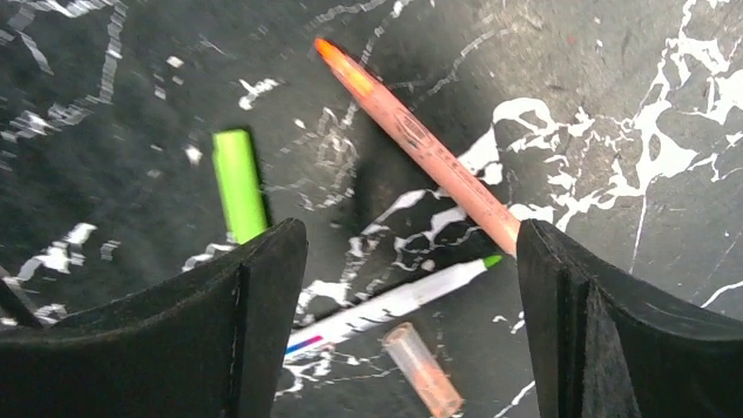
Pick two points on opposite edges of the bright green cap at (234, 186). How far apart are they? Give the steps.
True span ≈ 1.5 cm
Opposite edges: (218, 190), (260, 181)
Span in pixels = √((260 − 218)² + (190 − 181)²) = 43 px
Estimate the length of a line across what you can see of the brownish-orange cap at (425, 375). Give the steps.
True span ≈ 4.2 cm
Opposite edges: (393, 329), (453, 415)
Span in pixels = √((453 − 393)² + (415 − 329)²) = 105 px
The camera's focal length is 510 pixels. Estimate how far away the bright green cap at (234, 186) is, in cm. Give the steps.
Distance = focal length × true span / span in pixels = 510 × 1.5 / 43 = 17.8 cm
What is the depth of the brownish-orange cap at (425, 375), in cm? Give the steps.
Distance = focal length × true span / span in pixels = 510 × 4.2 / 105 = 20.4 cm
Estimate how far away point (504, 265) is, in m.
0.20
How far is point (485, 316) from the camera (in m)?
0.20
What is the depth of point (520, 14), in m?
0.18
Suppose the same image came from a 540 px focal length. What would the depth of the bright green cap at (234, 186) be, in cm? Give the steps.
Distance = focal length × true span / span in pixels = 540 × 1.5 / 43 = 18.8 cm
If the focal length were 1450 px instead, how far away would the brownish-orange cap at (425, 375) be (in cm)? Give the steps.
Distance = focal length × true span / span in pixels = 1450 × 4.2 / 105 = 58.0 cm
